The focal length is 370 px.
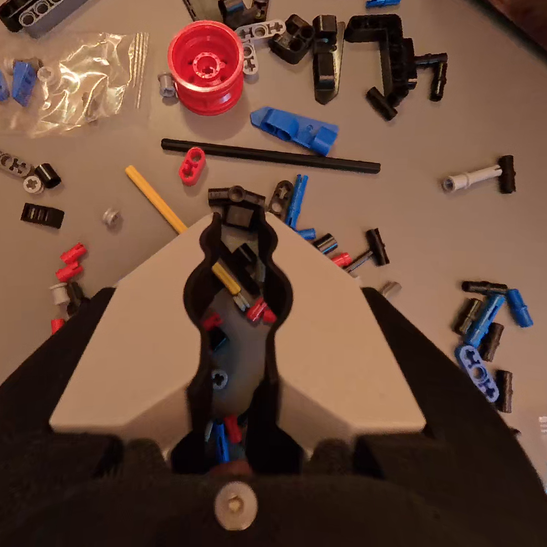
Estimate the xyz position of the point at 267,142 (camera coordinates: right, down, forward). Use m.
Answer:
(-0.004, -0.059, 0.161)

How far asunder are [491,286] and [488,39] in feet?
0.374

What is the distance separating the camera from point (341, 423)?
6.7 centimetres

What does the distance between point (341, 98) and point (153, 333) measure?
0.455 feet

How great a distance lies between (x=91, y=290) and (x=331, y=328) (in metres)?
0.112

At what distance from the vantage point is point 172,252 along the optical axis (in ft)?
0.341

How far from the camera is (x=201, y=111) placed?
0.510ft

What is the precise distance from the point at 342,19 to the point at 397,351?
16.0 cm

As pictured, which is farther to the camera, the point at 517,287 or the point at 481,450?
the point at 517,287

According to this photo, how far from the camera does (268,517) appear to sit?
5.1 centimetres

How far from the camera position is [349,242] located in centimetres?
16.2

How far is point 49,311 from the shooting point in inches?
5.82

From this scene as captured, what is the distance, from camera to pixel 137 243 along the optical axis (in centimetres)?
15.3

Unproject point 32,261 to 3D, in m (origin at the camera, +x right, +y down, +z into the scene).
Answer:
(-0.104, -0.006, 0.148)

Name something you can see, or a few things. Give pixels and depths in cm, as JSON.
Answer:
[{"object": "yellow axle", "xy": [155, 200], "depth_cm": 15.0}, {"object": "red wheel hub", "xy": [205, 67], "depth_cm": 15.1}]

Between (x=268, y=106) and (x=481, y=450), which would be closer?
(x=481, y=450)

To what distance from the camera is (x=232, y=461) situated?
15.0 cm
